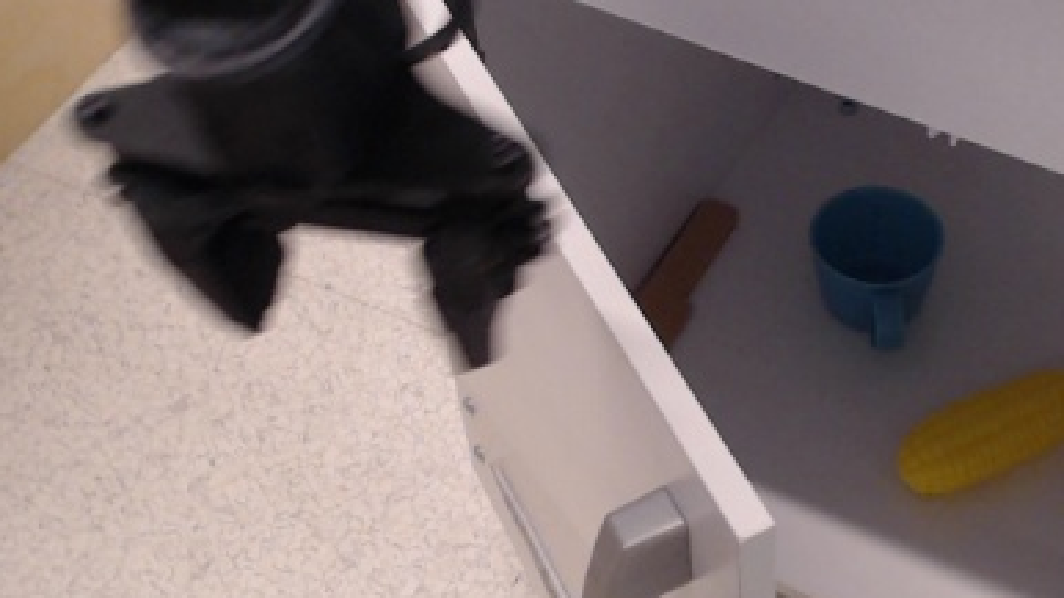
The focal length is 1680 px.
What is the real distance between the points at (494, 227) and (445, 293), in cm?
2.1
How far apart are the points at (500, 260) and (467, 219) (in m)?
0.017
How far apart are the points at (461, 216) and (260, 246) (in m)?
0.073
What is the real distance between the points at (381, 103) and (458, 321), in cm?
5.5
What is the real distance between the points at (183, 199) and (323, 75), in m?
0.061
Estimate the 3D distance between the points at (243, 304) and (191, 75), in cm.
9.9
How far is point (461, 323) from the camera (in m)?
0.380
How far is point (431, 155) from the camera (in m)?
0.345
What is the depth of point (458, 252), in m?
0.353
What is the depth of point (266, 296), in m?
0.407
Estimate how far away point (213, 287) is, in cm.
38.8
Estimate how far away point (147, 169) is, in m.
0.366
